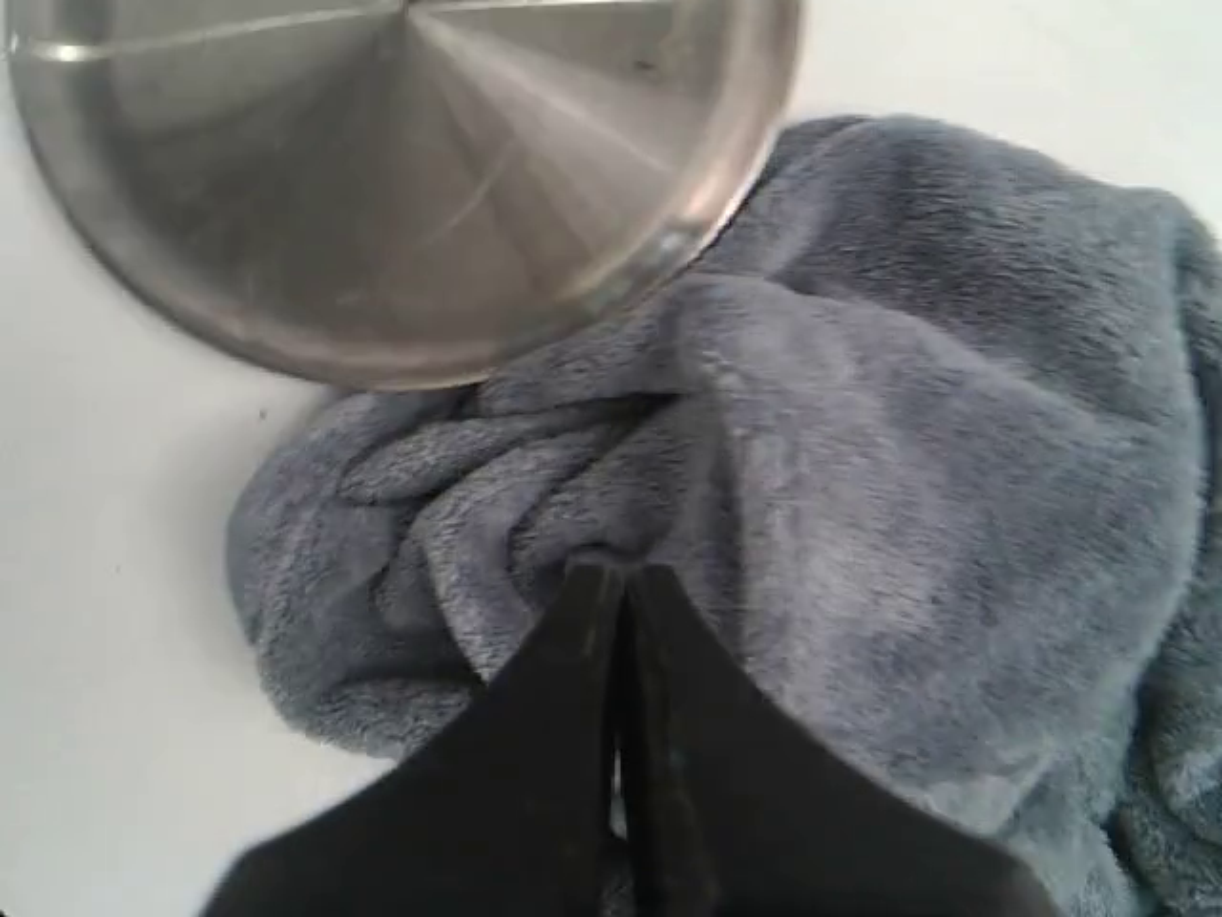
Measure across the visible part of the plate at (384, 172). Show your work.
Physical size ≈ 22.7 cm
Edge pixels: (54, 194), (741, 194)
Apparent size = 741 - 54 = 687 px
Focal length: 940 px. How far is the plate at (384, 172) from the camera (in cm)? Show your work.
Depth = focal length * physical size / apparent size = 940 * 22.7 / 687 = 31.1 cm
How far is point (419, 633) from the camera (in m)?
0.29
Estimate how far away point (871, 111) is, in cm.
29.1
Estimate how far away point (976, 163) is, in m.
0.26
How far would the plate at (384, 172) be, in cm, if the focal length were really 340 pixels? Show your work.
Depth = focal length * physical size / apparent size = 340 * 22.7 / 687 = 11.2 cm
